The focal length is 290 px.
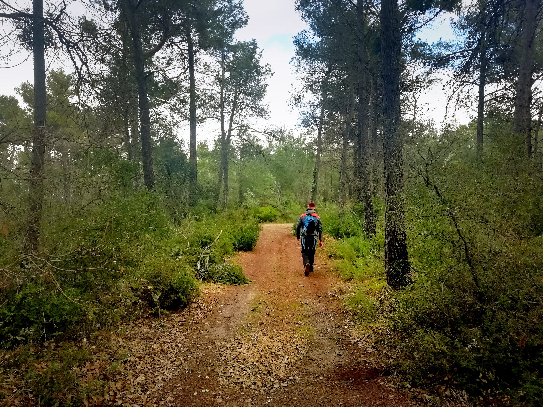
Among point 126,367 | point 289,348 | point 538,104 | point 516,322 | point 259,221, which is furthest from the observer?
point 259,221

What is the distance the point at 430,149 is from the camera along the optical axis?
14.6ft

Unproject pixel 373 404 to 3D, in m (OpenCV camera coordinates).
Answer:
(1.11, 2.19, 3.21)

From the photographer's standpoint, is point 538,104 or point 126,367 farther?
point 538,104

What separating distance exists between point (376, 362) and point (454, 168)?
2.99 metres

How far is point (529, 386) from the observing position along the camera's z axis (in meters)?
2.52

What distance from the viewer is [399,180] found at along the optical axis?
17.5ft

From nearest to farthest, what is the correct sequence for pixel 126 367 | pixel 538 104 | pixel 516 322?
pixel 516 322, pixel 126 367, pixel 538 104

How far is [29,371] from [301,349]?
3.25m

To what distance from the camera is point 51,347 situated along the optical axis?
11.1 feet

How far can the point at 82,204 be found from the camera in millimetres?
4863

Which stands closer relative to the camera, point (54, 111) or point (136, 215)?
point (136, 215)

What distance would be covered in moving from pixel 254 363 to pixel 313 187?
52.0 ft

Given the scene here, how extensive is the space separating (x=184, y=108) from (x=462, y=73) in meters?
12.1

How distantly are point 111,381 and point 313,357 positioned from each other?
8.53 feet

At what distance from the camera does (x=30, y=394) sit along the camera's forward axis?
279cm

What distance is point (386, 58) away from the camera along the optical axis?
5961mm

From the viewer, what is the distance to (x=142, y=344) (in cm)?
433

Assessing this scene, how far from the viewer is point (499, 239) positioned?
3467 millimetres

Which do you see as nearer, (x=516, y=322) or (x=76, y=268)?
(x=516, y=322)

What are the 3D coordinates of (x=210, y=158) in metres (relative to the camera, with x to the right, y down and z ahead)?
(-6.06, -4.42, 29.09)

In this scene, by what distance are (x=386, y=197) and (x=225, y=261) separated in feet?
15.6

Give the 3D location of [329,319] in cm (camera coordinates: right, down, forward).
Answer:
(110, 217, 553)
